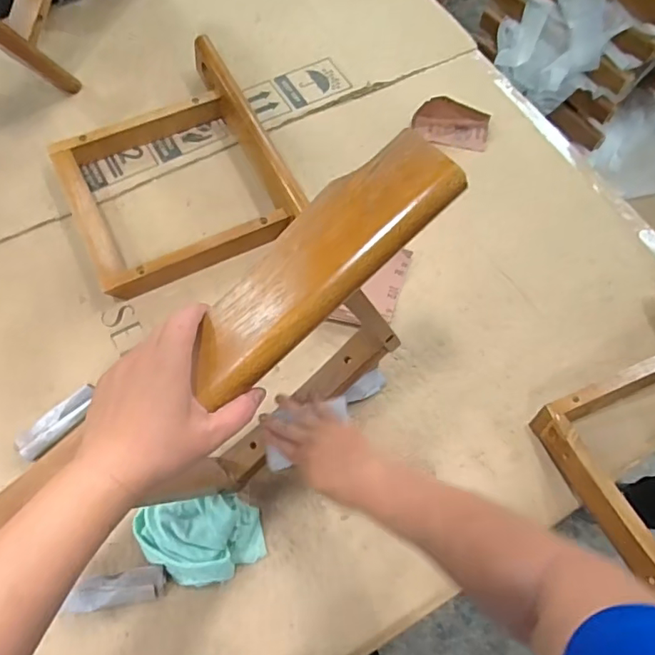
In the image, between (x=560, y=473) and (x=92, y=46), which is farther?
(x=92, y=46)

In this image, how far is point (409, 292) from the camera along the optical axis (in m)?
0.798

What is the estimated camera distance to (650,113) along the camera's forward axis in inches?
64.71

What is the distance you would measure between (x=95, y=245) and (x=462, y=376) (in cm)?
56.3

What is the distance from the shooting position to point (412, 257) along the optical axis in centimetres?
81.9

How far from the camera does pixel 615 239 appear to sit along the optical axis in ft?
2.861

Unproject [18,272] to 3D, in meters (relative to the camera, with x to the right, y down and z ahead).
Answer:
(-0.459, -0.081, 0.779)

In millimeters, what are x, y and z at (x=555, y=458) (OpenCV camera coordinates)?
(298, 171, 686)

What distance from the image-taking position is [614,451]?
71.6 cm

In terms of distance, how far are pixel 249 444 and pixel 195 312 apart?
328 mm

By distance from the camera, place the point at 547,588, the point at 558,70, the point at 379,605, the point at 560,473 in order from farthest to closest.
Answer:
1. the point at 558,70
2. the point at 560,473
3. the point at 379,605
4. the point at 547,588

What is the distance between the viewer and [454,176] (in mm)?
351

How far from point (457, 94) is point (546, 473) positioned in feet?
2.277

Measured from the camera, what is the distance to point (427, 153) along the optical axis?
1.183ft

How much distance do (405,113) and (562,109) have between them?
0.850 metres

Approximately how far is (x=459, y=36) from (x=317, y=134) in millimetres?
404

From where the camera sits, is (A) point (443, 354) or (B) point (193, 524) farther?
(A) point (443, 354)

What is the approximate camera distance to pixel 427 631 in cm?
120.7

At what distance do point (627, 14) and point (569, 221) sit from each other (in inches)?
29.85

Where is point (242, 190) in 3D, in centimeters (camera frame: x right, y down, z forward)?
(-13.9, -22.5, 86.0)

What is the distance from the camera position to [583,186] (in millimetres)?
898

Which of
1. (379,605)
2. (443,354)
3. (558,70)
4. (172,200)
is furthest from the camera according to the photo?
(558,70)
